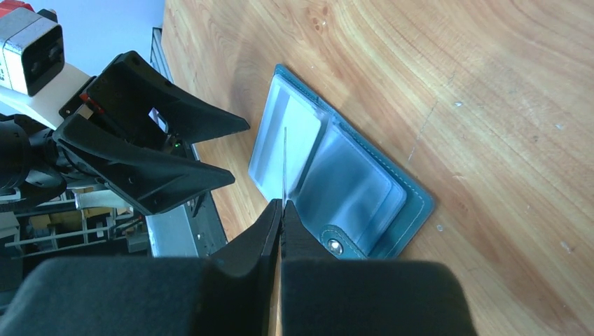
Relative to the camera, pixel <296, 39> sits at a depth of 218 millimetres.
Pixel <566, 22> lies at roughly 97 millimetres from the camera.
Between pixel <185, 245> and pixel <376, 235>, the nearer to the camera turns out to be pixel <376, 235>.
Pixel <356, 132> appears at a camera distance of 171 millimetres.
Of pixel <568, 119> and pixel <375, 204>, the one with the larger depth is pixel <375, 204>.
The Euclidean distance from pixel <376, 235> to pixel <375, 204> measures 16 millimetres.
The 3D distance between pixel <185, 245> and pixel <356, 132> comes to 455 millimetres.
